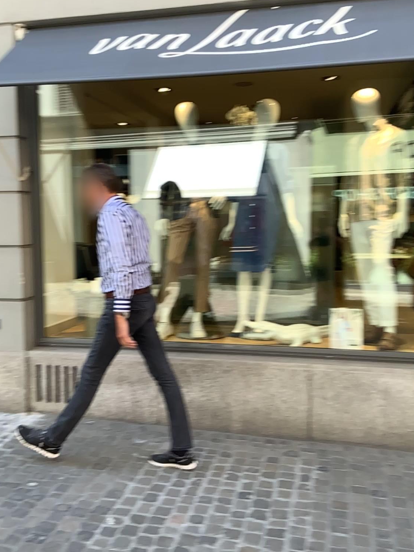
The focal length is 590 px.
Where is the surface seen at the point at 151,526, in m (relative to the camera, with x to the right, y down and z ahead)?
(-0.27, 1.23, 2.95)

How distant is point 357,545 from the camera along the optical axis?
2.83 metres

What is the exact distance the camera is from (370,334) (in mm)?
4470

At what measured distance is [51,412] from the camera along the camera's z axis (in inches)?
174

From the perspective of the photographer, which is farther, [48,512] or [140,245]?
[140,245]

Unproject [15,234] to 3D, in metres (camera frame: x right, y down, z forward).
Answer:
(-1.45, -0.32, 4.45)

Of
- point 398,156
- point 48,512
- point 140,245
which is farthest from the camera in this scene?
point 398,156

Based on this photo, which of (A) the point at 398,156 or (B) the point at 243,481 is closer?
(B) the point at 243,481

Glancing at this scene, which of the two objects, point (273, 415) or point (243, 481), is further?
point (273, 415)

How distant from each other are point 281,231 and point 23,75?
223 centimetres

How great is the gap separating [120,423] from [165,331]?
86cm

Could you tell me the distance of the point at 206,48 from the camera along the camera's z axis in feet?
11.8

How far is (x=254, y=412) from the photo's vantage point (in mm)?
4167

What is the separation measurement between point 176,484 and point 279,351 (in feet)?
4.14

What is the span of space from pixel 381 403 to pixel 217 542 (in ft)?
5.46

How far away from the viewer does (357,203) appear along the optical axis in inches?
176

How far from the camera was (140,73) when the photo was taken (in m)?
3.52

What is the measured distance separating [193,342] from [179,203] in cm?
114

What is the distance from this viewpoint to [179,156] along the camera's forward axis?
4889 mm

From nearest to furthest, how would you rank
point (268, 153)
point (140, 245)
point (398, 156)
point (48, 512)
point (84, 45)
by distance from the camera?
point (48, 512), point (140, 245), point (84, 45), point (398, 156), point (268, 153)

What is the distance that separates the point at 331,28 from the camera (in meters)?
3.62

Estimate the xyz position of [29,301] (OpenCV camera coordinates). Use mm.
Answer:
(-1362, 191, 4519)

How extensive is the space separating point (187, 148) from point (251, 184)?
63 centimetres
